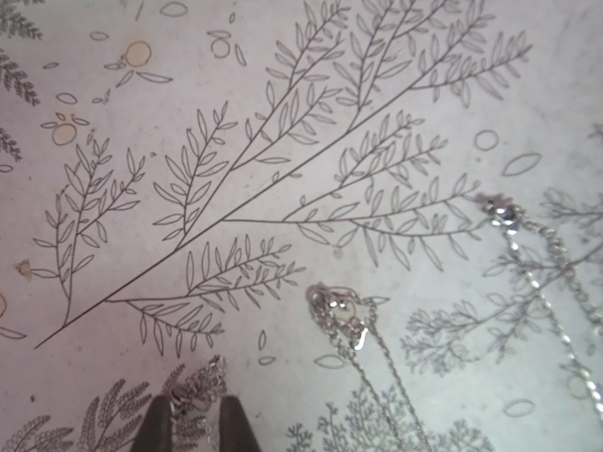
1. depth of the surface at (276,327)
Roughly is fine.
11cm.
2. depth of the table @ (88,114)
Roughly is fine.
10cm.
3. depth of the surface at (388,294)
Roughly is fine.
11cm.
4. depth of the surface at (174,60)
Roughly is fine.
11cm.
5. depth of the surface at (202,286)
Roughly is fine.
10cm.
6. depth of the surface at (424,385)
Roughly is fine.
11cm.
